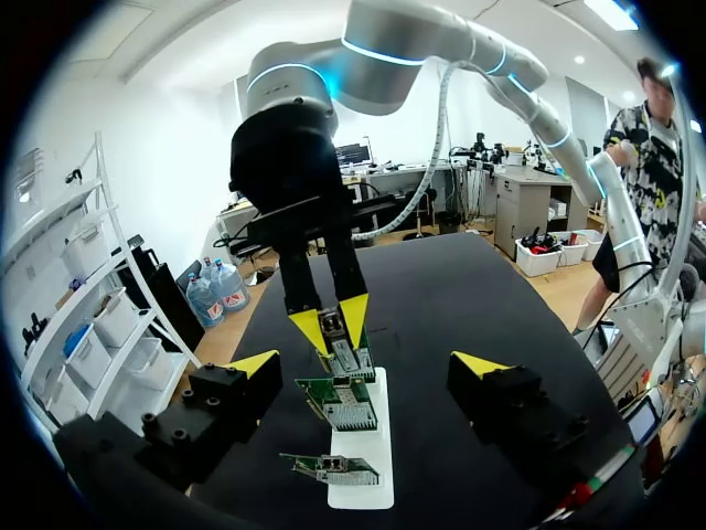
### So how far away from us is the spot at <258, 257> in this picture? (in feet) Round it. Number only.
9

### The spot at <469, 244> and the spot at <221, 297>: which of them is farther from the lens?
spot at <221, 297>

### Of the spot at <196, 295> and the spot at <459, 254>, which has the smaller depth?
spot at <459, 254>

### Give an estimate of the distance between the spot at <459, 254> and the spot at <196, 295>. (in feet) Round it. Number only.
6

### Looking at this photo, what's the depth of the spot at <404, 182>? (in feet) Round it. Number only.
9

